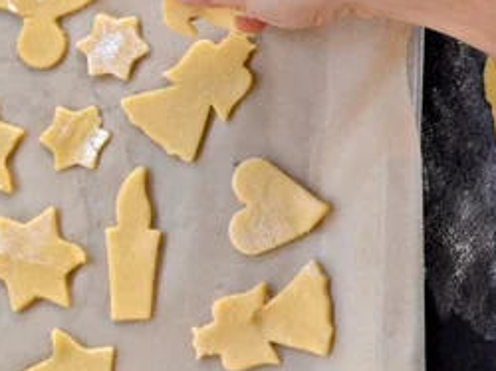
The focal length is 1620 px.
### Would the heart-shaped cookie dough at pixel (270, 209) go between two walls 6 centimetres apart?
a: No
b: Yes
b

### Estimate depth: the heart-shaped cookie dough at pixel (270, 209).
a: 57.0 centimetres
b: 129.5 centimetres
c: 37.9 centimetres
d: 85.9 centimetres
d

